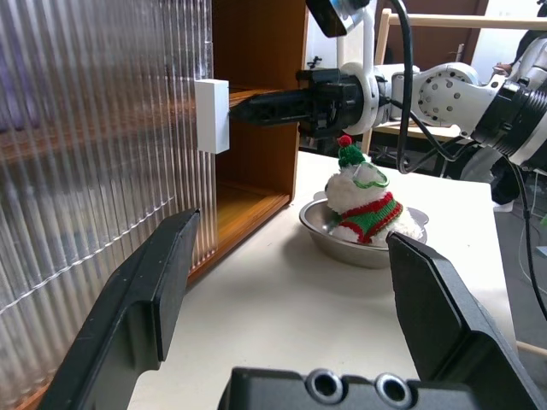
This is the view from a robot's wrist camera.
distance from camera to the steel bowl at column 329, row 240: 367 millimeters
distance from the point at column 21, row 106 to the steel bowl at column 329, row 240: 287 millimeters
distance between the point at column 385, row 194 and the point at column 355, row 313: 132 millimeters
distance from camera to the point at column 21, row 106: 167 millimeters
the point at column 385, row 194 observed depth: 365 millimeters
